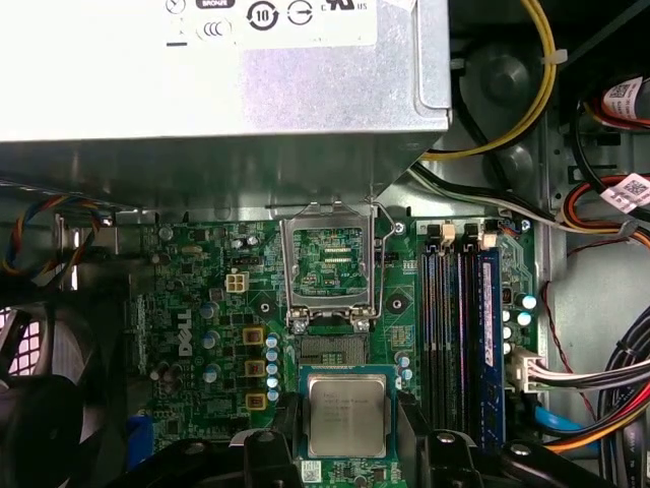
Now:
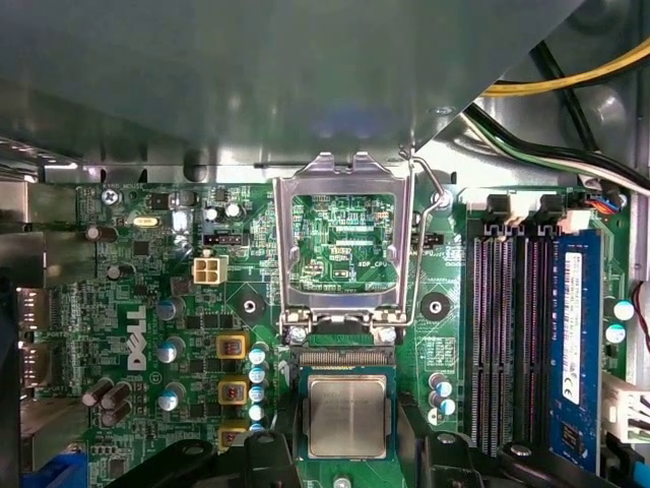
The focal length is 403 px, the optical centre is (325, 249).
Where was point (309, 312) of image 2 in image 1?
[307, 310]
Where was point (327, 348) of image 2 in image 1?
[321, 335]
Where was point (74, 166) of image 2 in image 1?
[136, 211]
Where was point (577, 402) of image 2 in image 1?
[492, 365]
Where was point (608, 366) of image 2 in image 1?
[523, 343]
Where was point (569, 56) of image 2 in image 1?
[488, 123]
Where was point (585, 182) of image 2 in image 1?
[500, 212]
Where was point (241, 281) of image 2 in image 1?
[258, 289]
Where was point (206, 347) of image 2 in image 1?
[234, 337]
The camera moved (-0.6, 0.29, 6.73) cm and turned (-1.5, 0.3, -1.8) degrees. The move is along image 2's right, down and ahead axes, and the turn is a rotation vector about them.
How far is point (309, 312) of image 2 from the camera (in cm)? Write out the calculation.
Same point in image 1: (307, 310)
Lens distortion: small
Corrected for the turn = (307, 310) rotated by (1.5, -0.3, 1.8) degrees = (303, 299)
Shift in y = 299 − 312 = -13 px
Pixels from centre = 299 − 249 = 50 px
Depth = (focal length × move down − pixels from centre × move ahead) ÷ shift = (403 × 0.29 − 50 × 6.73) ÷ (-13) = (116.87 − 336.5) ÷ (-13) = -219.63 ÷ (-13) = 16.9 cm
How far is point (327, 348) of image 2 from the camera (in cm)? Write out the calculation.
Same point in image 1: (321, 335)
Lens distortion: small
Corrected for the turn = (321, 335) rotated by (1.5, -0.3, 1.8) degrees = (316, 324)
Shift in y = 324 − 348 = -24 px
Pixels from centre = 324 − 249 = 75 px
Depth = (focal length × move down − pixels from centre × move ahead) ÷ shift = (403 × 0.29 − 75 × 6.73) ÷ (-24) = (116.87 − 504.75) ÷ (-24) = -387.88 ÷ (-24) = 16.2 cm
